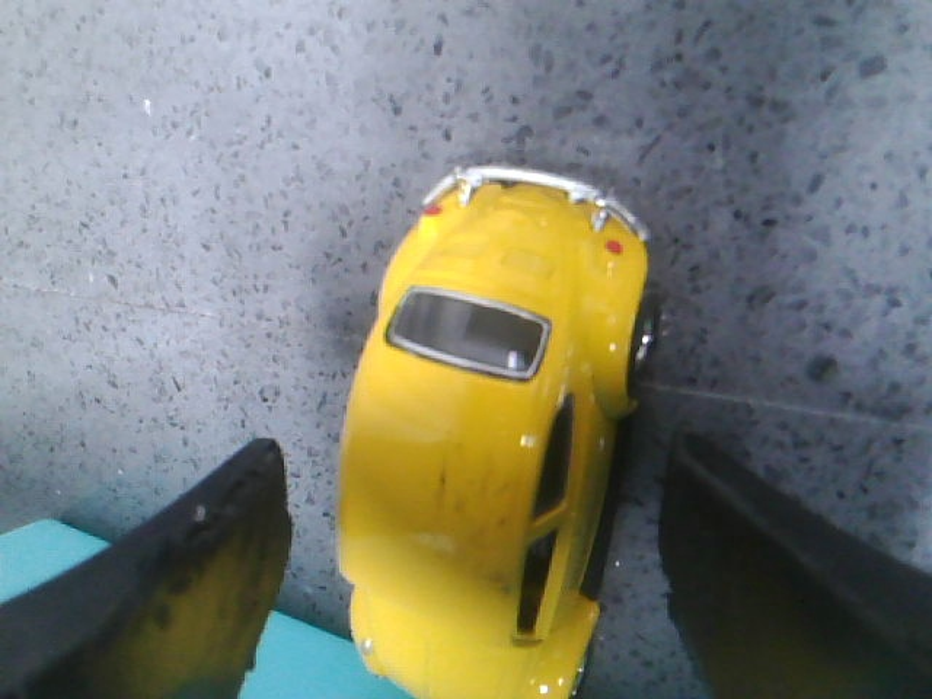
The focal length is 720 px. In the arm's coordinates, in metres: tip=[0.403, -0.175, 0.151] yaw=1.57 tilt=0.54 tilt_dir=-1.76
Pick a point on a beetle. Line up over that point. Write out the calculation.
Beetle: at (466, 439)
Spot straight below the gripper: (464, 524)
Gap right in the image ≈ 0.003 m
Gap up in the image ≈ 0.018 m
Image right, in the arm's axes = (cos(yaw), sin(yaw)) = (cos(1.57), sin(1.57)) = (0.001, 1.000)
Image up, in the arm's axes = (-sin(yaw), cos(yaw)) = (-1.000, 0.001)
Move = gap right · image right + gap up · image up = 0.003 · (0.001, 1.000) + 0.018 · (-1.000, 0.001) = (-0.018, 0.003) m
Goal = tip + move = (0.403, -0.175) + (-0.018, 0.003) = (0.385, -0.172) m
Length of the move = √((-0.018)² + 0.003²) = 0.018 m
Lined up before moving (within 0.02 m)? 0.018 < 0.02, so yes
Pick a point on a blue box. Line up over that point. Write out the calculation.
Blue box: at (299, 663)
Spot straight below the gripper: (464, 524)
Gap right in the image ≈ -0.048 m
Gap up in the image ≈ -0.057 m
Image right, in the arm's axes = (cos(yaw), sin(yaw)) = (cos(1.57), sin(1.57)) = (0.001, 1.000)
Image up, in the arm's axes = (-sin(yaw), cos(yaw)) = (-1.000, 0.001)
Move = gap right · image right + gap up · image up = -0.048 · (0.001, 1.000) + (-0.057) · (-1.000, 0.001) = (0.057, -0.048) m
Goal = tip + move = (0.403, -0.175) + (0.057, -0.048) = (0.460, -0.223) m
Length of the move = √(0.057² + (-0.048)²) = 0.075 m
Lined up before moving (within 0.02 m)? 0.075 ≥ 0.02, so no
